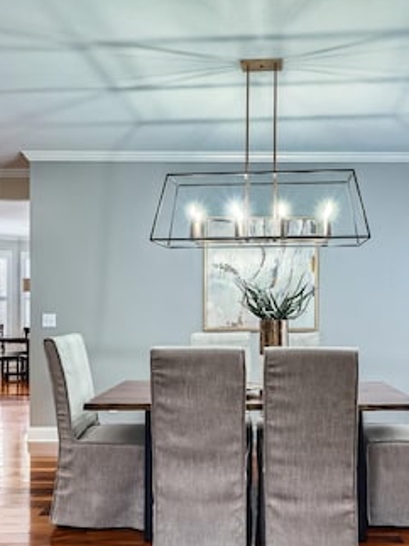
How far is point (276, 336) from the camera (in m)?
3.461
